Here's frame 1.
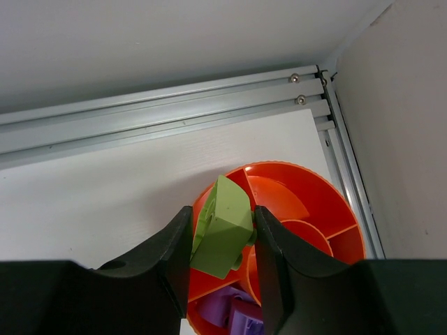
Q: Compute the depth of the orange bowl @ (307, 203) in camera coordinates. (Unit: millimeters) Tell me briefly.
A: 267 mm, roughly.
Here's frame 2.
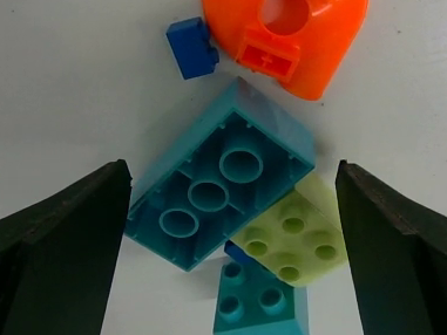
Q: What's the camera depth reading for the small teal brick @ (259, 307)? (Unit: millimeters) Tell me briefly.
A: Roughly 167 mm from the viewpoint.
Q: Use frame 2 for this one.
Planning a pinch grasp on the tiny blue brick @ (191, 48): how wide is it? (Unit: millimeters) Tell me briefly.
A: 11 mm, roughly.
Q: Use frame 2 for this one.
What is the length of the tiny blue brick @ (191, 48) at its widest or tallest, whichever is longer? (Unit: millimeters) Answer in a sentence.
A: It measures roughly 17 mm.
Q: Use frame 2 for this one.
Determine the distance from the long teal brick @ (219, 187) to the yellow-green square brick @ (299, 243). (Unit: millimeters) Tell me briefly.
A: About 37 mm apart.
